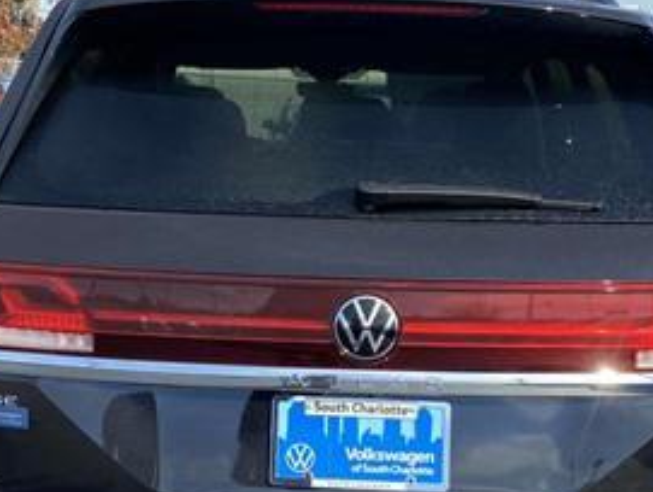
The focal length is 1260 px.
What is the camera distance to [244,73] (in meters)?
2.86

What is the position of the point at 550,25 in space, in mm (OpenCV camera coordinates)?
(503, -493, 2879)

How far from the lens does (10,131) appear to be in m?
2.70

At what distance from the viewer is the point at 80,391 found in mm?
2467

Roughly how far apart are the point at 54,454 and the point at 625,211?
4.13ft

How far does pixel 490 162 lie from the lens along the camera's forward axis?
2691 mm

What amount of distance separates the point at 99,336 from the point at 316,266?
45 cm

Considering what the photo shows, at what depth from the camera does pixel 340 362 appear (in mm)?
2422

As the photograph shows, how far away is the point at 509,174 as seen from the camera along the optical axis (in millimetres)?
2672

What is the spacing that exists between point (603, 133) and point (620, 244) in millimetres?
344

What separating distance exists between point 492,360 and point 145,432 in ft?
2.27

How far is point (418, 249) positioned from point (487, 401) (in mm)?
326

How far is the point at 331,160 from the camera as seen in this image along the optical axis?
268 centimetres

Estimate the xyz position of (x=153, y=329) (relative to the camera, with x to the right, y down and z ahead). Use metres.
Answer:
(-0.34, 0.16, 2.44)

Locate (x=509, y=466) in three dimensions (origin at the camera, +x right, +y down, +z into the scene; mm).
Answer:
(357, 430, 2442)

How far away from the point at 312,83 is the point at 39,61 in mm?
604

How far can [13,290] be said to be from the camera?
2496mm

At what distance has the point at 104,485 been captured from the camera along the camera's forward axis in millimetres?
2474
